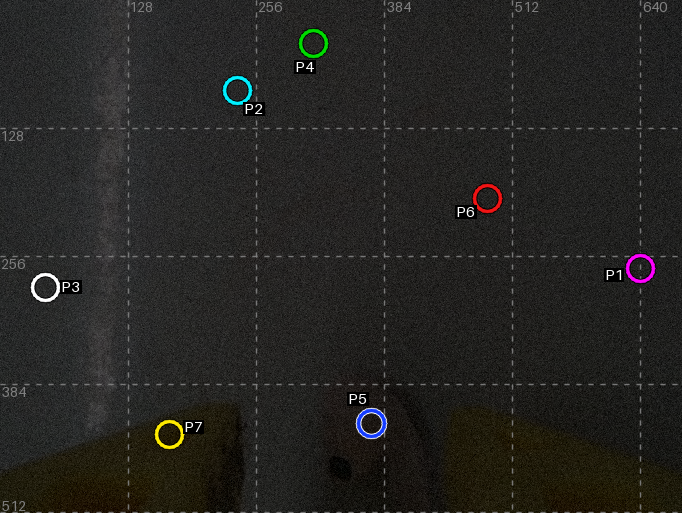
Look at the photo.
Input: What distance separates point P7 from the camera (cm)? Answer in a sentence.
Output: Point P7 lies at roughly 8.2 cm from the camera.
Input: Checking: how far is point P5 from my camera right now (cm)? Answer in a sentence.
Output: Judging by eye, point P5 is 10.9 cm from the camera.
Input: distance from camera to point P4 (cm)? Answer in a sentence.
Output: Along the camera's viewing axis, point P4 is 10.8 cm out.
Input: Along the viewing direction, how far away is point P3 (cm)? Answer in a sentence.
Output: Point P3 appears at a camera distance of 12.2 cm.
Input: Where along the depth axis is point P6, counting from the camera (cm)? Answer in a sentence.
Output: Looking through the camera, point P6 is about 10.7 cm away.
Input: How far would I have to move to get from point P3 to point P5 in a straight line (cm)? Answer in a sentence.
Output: The distance from point P3 to point P5 is 6.5 cm.
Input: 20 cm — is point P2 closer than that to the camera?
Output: yes
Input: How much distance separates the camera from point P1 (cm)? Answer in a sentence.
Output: In this image, the depth of point P1 is roughly 10.5 cm.
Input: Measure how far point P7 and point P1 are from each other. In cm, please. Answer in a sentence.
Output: Point P1 lies at a distance from point P7 of about 7.6 cm.
